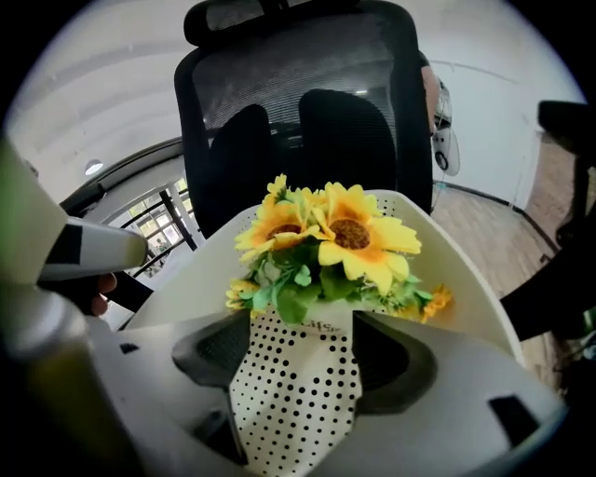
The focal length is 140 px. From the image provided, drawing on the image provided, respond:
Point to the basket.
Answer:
(456, 280)

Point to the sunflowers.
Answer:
[335, 238]

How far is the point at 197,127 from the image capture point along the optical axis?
0.665ft
